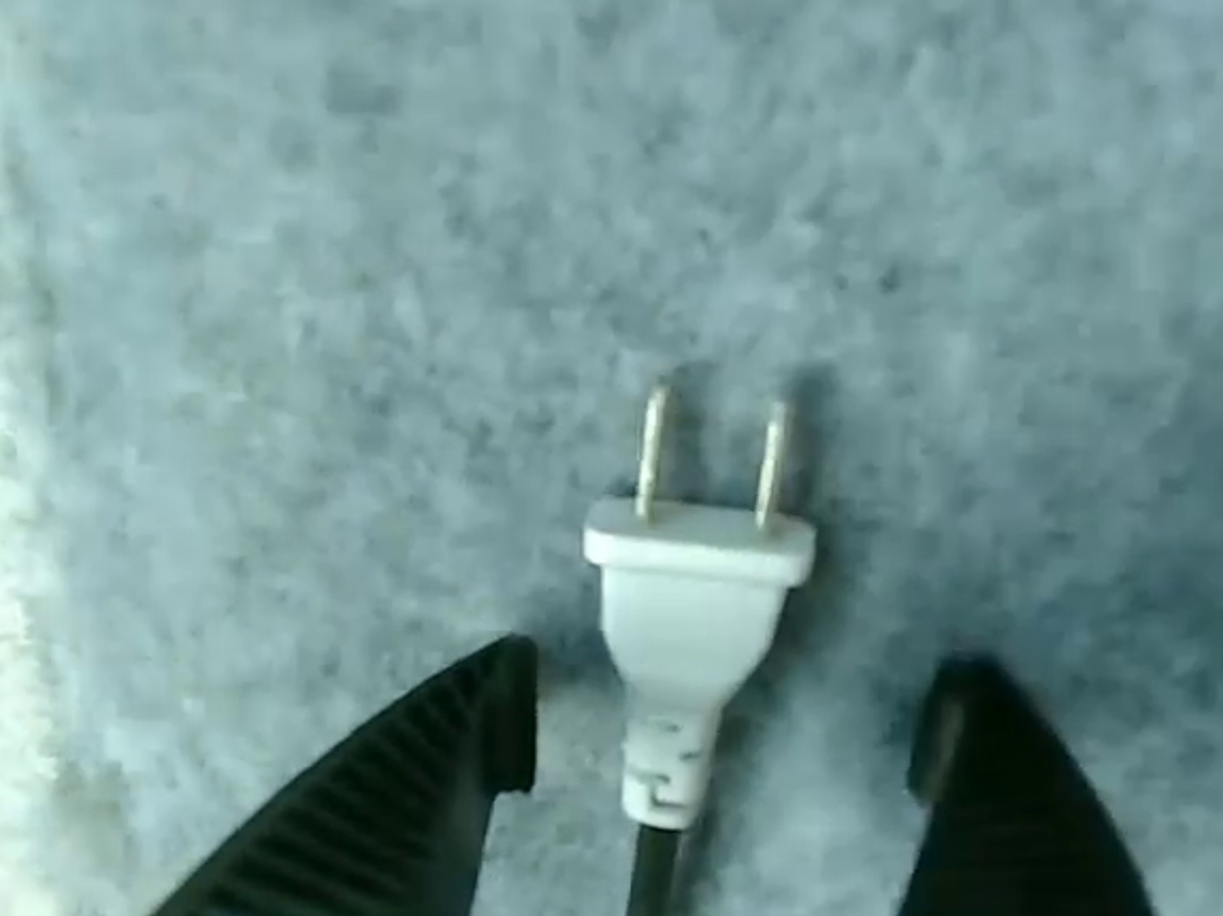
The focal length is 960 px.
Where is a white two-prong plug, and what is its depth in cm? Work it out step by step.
Pixel: (699, 578)
Opposite edges: (586, 555), (772, 641)
Span in the image = sqrt((772 - 586)^2 + (641 - 555)^2) = 205 px
Actual span ≈ 2.5 cm
Depth = focal length * actual span / span in the image = 960 * 2.5 / 205 = 11.7 cm
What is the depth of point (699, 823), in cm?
13.7
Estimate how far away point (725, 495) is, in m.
0.118
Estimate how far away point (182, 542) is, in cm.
13.5
